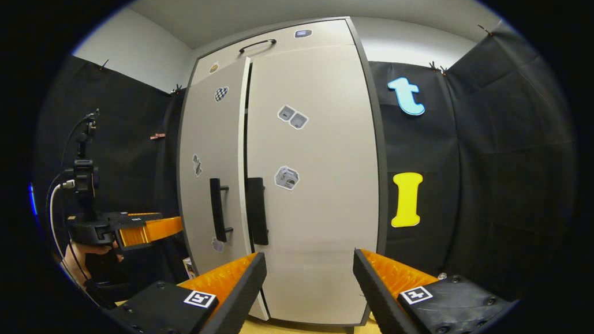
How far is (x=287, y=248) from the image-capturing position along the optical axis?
32.8 cm

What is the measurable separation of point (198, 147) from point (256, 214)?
233 millimetres

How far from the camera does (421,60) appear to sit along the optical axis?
92.0 centimetres

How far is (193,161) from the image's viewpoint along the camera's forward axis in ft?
1.30

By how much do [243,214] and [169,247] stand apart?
40.73 inches

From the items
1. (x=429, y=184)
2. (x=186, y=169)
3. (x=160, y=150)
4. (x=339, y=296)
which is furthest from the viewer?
(x=160, y=150)

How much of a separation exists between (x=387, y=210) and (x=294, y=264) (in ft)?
0.72

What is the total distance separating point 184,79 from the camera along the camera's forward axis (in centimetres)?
148.3

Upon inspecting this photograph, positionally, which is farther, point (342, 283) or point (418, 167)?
point (418, 167)

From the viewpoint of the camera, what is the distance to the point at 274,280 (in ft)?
1.09

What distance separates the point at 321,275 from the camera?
1.034 feet

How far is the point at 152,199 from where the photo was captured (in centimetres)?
91.9

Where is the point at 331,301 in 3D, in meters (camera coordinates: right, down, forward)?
(0.073, 0.345, 0.307)

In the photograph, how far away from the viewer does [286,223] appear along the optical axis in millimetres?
330

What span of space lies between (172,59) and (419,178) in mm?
2610

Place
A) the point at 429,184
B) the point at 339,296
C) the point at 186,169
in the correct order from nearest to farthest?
the point at 339,296 < the point at 186,169 < the point at 429,184

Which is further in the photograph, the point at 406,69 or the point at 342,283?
the point at 406,69

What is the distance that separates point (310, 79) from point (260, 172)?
0.768 feet

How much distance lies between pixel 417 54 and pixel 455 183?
1122mm

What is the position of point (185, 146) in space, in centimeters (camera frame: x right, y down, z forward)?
(-30.1, -6.5, 43.1)

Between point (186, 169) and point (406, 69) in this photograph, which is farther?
point (406, 69)

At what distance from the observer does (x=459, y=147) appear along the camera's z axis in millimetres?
782

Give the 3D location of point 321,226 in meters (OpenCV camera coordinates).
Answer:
(0.044, 0.125, 0.320)
